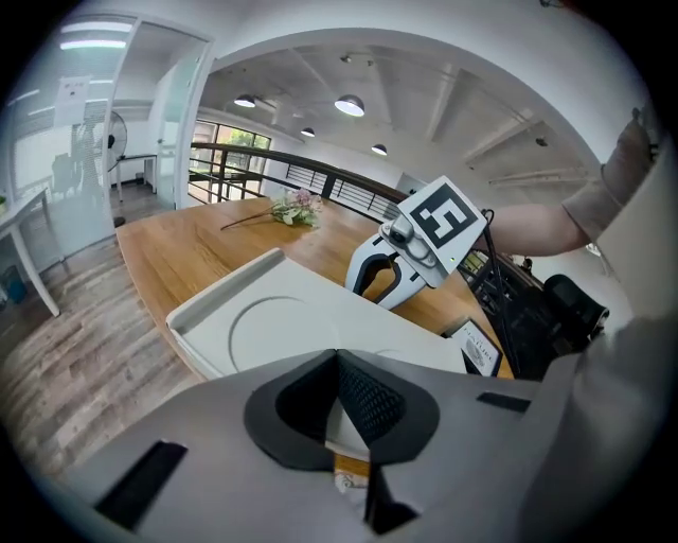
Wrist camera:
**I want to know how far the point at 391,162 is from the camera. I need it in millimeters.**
4836 millimeters

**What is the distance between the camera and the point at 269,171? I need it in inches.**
232 inches

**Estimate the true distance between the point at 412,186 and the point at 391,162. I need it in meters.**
1.17 meters

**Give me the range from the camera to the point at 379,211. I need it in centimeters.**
602 centimeters

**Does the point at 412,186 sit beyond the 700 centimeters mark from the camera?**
No

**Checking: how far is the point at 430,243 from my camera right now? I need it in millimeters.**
150 millimeters

